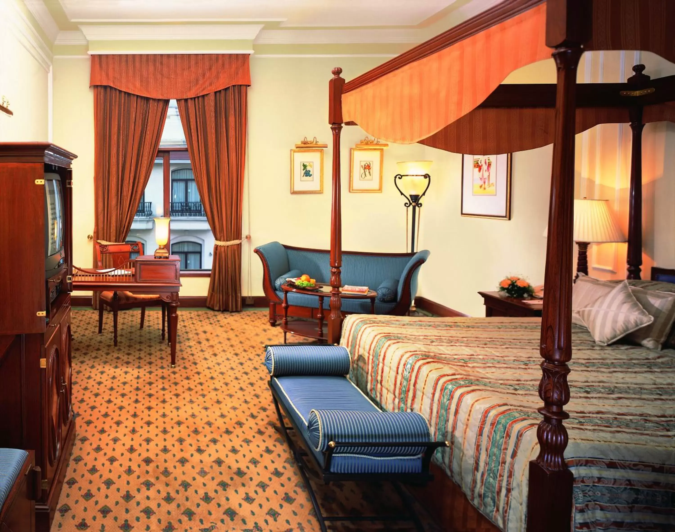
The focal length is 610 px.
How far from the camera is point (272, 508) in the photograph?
334cm

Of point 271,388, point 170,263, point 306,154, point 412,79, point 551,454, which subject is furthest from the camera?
point 306,154

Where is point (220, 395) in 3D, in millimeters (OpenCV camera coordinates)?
(-1002, 1108, 5199)

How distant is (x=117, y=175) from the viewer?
28.7 feet

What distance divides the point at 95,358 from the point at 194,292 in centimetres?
306

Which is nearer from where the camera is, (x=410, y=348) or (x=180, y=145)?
(x=410, y=348)

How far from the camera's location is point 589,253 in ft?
17.9

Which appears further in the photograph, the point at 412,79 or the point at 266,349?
the point at 266,349

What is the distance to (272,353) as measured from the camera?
4250 mm

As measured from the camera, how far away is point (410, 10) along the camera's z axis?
786 cm

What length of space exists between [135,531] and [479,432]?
1.80 metres

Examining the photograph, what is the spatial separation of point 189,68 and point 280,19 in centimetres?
149

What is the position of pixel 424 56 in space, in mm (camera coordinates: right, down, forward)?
(442, -1068, 3098)

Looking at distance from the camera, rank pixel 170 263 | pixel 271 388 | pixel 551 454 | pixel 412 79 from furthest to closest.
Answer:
pixel 170 263, pixel 271 388, pixel 412 79, pixel 551 454

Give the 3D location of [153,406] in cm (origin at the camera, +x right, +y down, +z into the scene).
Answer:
(-148, 113, 489)

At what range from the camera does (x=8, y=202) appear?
276cm

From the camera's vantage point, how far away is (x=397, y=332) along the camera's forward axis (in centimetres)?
408

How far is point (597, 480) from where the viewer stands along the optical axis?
2.16 m

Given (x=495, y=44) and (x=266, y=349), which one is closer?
(x=495, y=44)

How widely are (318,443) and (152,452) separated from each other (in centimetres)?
160

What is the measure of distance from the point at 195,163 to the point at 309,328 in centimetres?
322

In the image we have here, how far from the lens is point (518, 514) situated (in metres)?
2.27

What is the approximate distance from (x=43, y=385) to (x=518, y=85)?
3.64 m
